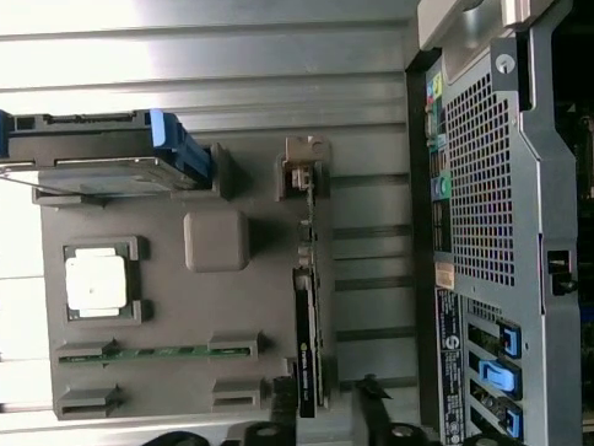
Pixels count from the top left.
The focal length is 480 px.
Prompt: What's the range from the camera to the spot at (442, 317)?
Response: 35.8 cm

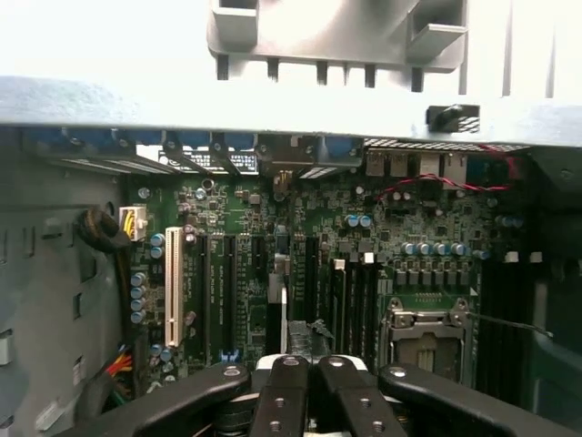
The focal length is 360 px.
Prompt: What's the range from the camera to the spot at (508, 347)?
Response: 29.1 cm

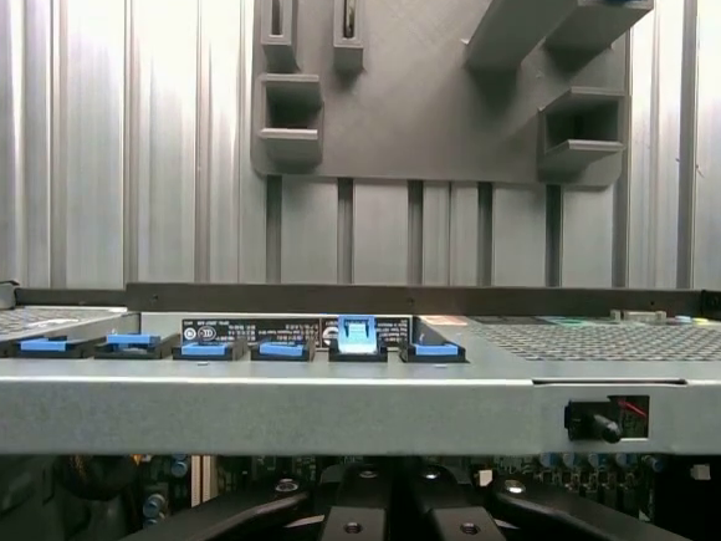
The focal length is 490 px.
Prompt: What's the range from the camera to the spot at (696, 121)?
Response: 28.4 cm

